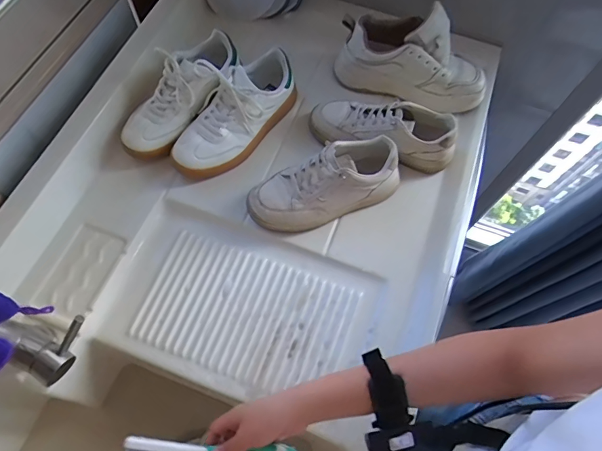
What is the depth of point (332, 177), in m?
0.56
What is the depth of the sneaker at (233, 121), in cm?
63.9
